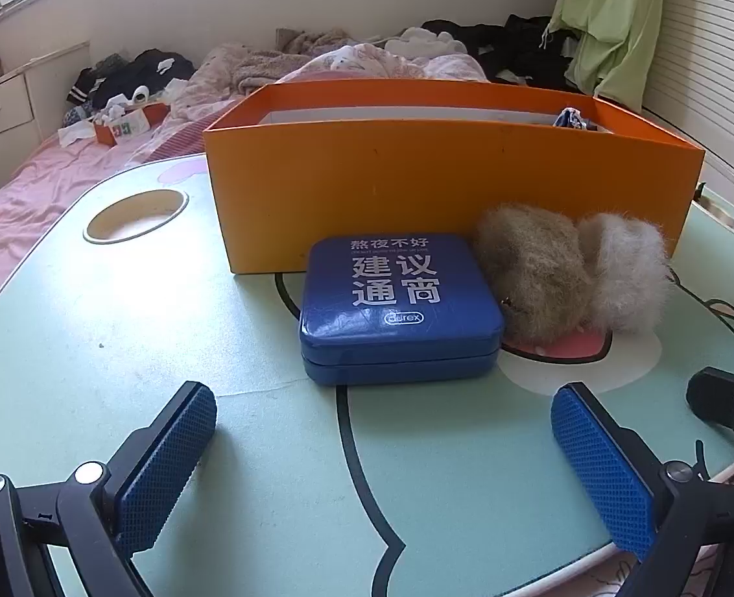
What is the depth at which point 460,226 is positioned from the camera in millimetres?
180

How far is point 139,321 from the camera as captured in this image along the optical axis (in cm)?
17.0

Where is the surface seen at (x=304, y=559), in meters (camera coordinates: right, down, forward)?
(-0.018, 0.074, 0.094)

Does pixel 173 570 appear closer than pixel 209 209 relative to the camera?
Yes

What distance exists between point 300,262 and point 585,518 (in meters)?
0.163

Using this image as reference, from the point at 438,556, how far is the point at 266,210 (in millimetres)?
153

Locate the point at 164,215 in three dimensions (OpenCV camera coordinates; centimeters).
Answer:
(-14.5, -5.8, 25.5)

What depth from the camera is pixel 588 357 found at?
0.148m

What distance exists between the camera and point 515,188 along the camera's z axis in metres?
0.166

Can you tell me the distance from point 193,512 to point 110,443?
0.152 feet

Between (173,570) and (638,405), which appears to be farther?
(638,405)

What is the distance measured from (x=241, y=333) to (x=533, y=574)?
14.3 centimetres

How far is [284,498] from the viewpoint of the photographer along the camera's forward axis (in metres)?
0.110

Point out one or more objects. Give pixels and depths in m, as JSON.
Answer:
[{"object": "orange box", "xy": [448, 181], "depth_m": 0.165}, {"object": "flat blue tin", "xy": [397, 305], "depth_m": 0.139}, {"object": "mint table", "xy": [124, 357], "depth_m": 0.153}]

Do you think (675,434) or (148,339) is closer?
(675,434)

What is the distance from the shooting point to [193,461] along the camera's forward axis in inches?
4.13

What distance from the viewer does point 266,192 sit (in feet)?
0.554

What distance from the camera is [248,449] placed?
4.87 inches
